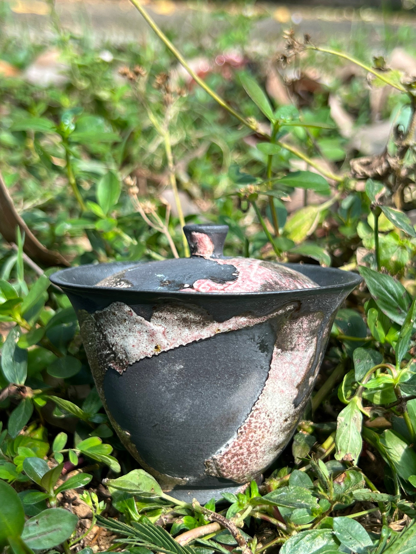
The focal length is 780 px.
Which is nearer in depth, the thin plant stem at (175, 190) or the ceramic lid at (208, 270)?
The ceramic lid.
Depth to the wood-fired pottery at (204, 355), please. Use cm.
23.4cm.
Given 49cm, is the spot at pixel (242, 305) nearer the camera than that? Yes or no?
Yes.
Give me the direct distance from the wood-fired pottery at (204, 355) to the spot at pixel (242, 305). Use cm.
2.1cm.
